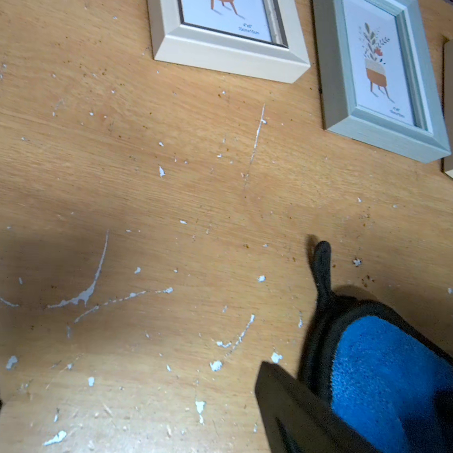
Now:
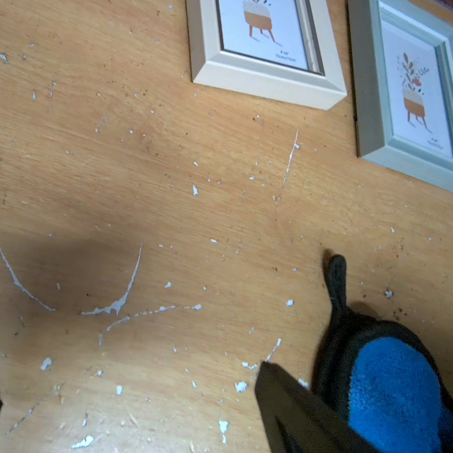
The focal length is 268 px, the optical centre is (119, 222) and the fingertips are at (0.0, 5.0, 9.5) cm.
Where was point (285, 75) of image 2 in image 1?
[248, 48]
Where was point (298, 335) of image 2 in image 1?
[271, 310]
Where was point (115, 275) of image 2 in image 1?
[81, 264]
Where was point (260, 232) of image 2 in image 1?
[230, 210]
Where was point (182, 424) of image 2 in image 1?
[158, 409]
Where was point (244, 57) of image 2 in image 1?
[206, 30]
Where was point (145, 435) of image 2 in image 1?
[120, 424]
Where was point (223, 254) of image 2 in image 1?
[193, 235]
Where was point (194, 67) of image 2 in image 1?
[154, 43]
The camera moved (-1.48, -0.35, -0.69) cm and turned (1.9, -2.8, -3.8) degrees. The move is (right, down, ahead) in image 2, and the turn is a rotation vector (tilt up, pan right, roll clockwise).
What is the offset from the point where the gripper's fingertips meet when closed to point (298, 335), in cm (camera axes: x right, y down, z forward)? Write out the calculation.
Same point in image 1: (271, 310)
Lens distortion: small
Without the rotation = (271, 310) rotated by (-1.9, 2.8, 3.8) degrees = (284, 334)
Parallax in x = 284 - 298 = -14 px
Pixels from centre = 284 - 119 = 165 px
Depth = (focal length * move right - pixels from centre * move ahead) / parallax = (268 * (-1.48) - 165 * (-0.69)) / (-14) = (-396.64 - (-113.85)) / (-14) = -282.79 / (-14) = 20.2 cm
Right of the camera ~ 13.5 cm
Down from the camera ~ 8.0 cm
Offset = (right, down, depth) - fingertips = (13.5, 8.0, 20.2) - (0.0, 5.0, 9.5) = (13.5, 3.0, 10.7) cm
Between the fingers? no
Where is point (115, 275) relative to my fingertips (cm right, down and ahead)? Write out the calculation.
Same point in image 1: (81, 264)
Lens distortion: small
Without the rotation = (81, 264) rotated by (-1.9, 2.8, 3.8) degrees = (91, 271)
Parallax in x = 91 - 115 = -24 px
Pixels from centre = 91 - 119 = -28 px
Depth = (focal length * move right - pixels from centre * move ahead) / parallax = (268 * (-1.48) - (-28) * (-0.69)) / (-24) = (-396.64 - 19.32) / (-24) = -415.96 / (-24) = 17.3 cm
Right of the camera ~ -0.3 cm
Down from the camera ~ 3.2 cm
Offset = (right, down, depth) - fingertips = (-0.3, 3.2, 17.3) - (0.0, 5.0, 9.5) = (-0.3, -1.8, 7.8) cm
Between the fingers? no
